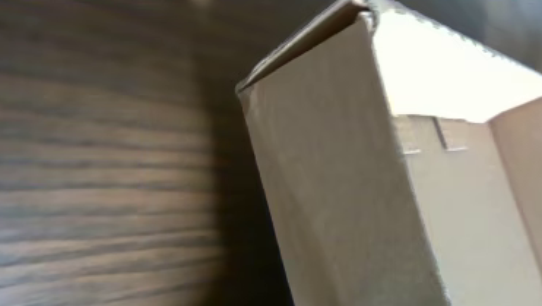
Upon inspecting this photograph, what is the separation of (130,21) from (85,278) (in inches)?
2.55

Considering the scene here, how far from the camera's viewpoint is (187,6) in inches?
4.92

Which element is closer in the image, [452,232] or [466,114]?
[452,232]

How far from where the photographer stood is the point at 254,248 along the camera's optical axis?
17.3cm

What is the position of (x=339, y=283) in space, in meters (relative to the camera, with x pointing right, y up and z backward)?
(0.016, -0.031, -0.110)

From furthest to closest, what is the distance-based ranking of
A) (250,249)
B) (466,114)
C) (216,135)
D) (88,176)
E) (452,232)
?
(466,114) > (452,232) > (250,249) > (216,135) > (88,176)

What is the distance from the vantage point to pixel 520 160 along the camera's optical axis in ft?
0.817

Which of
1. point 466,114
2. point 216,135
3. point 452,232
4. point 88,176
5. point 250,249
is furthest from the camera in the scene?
point 466,114

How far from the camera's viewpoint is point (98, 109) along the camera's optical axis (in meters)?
0.115

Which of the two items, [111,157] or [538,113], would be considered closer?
[111,157]

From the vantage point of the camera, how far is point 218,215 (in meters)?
0.154

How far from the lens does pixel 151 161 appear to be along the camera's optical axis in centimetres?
13.0

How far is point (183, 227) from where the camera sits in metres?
0.145

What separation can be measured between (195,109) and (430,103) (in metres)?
0.104

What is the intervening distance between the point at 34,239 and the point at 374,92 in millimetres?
83

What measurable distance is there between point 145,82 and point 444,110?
0.455ft

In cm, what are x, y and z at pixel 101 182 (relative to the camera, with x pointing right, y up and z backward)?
(-4.1, -0.7, -12.1)

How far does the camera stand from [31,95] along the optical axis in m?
0.104

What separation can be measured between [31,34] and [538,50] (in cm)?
39.5

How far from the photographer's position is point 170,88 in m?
0.128

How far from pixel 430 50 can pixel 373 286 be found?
0.075 m

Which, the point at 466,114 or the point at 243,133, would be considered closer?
the point at 243,133

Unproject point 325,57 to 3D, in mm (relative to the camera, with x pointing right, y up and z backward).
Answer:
(12, 21, -106)
